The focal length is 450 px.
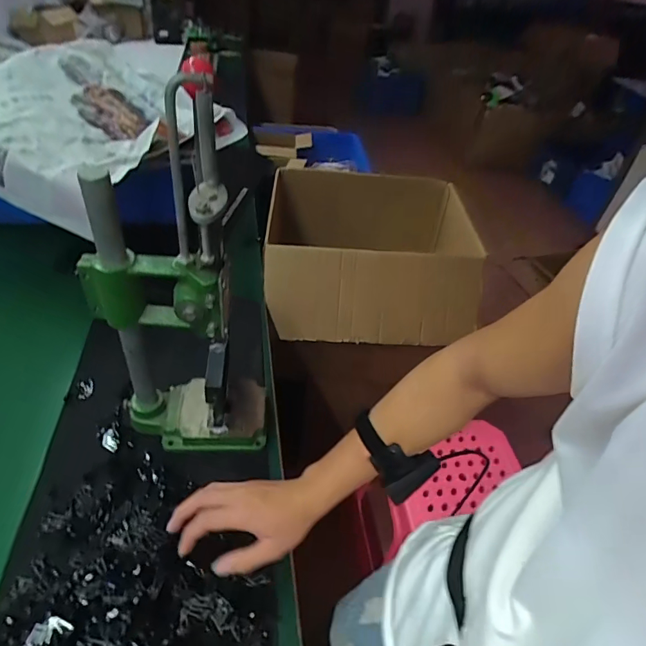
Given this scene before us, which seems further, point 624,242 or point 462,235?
point 462,235

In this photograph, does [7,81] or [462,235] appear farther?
[462,235]

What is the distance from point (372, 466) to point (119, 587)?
291 millimetres

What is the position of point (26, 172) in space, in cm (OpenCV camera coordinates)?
(-47.2, -23.9, 71.1)

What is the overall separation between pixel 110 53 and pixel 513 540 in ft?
3.954

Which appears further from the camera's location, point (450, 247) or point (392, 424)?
point (450, 247)

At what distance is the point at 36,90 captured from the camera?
84.8 centimetres

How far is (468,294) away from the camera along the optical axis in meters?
0.928

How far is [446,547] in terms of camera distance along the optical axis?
17.80 inches

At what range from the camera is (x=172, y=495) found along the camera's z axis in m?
0.577

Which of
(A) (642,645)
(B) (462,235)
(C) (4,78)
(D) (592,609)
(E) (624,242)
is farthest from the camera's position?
(B) (462,235)

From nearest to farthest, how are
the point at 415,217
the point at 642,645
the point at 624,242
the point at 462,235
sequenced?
the point at 624,242, the point at 642,645, the point at 415,217, the point at 462,235

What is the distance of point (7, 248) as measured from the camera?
0.922m

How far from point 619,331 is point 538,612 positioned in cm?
20.9

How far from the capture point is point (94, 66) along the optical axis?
94.8 centimetres

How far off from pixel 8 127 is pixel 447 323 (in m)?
0.883

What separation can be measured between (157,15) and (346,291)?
1969 mm

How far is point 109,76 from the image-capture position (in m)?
0.940

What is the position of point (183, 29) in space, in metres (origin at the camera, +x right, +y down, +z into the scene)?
(-0.640, -1.340, 2.041)

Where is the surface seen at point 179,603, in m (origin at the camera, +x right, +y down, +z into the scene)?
(-0.153, 0.298, 0.475)

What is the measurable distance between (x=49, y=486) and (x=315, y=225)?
3.345 feet

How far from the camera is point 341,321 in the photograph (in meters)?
0.931

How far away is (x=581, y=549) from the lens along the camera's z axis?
0.871 ft
